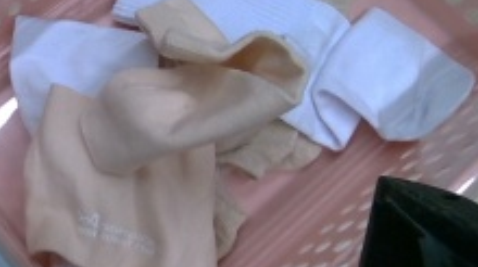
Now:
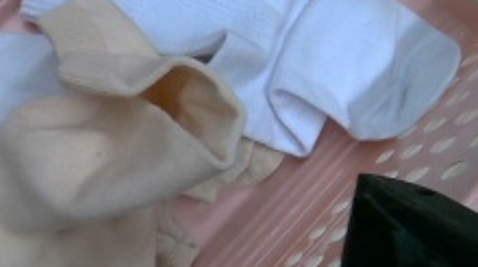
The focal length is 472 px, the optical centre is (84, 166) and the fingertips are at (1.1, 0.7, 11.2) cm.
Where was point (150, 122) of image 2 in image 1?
[232, 80]
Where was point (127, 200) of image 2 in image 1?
[215, 130]
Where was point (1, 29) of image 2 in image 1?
[96, 23]
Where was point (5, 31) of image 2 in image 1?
[100, 25]
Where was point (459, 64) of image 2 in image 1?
[473, 87]
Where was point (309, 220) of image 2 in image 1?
[343, 201]
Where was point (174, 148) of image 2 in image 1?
[256, 91]
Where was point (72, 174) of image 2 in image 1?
[167, 117]
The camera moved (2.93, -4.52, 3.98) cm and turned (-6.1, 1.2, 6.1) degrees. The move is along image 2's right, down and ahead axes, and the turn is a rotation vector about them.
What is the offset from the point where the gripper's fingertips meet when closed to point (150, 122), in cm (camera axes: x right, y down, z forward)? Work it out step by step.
Same point in image 1: (232, 80)
Lens distortion: small
Corrected for the turn = (232, 80) rotated by (6.1, -1.2, -6.1) degrees = (212, 12)
Parallax in y = 12 - 122 = -110 px
Pixels from centre = 12 - 166 = -154 px
Depth = (focal length × move down - pixels from centre × move ahead) / parallax = (472 × (-4.52) - (-154) × 3.98) / (-110) = (-2133.44 - (-612.92)) / (-110) = -1520.52 / (-110) = 13.8 cm
Right of the camera = (x - centre x) × depth / focal length = (150 - 84) × 13.8 / 472 = 1.9 cm
Down from the camera = (y - centre y) × depth / focal length = (122 - 166) × 13.8 / 472 = -1.3 cm
From the fingertips = (right, down, depth) - fingertips = (1.9, -1.3, 13.8) - (1.1, 0.7, 11.2) = (0.8, -2.0, 2.6) cm
Between the fingers? no
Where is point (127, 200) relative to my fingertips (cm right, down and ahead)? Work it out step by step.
Same point in image 1: (215, 130)
Lens distortion: small
Corrected for the turn = (215, 130) rotated by (6.1, -1.2, -6.1) degrees = (199, 66)
Parallax in y = 66 - 200 = -134 px
Pixels from centre = 66 - 166 = -100 px
Depth = (focal length × move down - pixels from centre × move ahead) / parallax = (472 × (-4.52) - (-100) × 3.98) / (-134) = (-2133.44 - (-398)) / (-134) = -1735.44 / (-134) = 13.0 cm
Right of the camera = (x - centre x) × depth / focal length = (127 - 84) × 13.0 / 472 = 1.2 cm
Down from the camera = (y - centre y) × depth / focal length = (200 - 166) × 13.0 / 472 = 0.9 cm
From the fingertips = (right, down, depth) - fingertips = (1.2, 0.9, 13.0) - (1.1, 0.7, 11.2) = (0.1, 0.2, 1.8) cm
Between the fingers? maybe
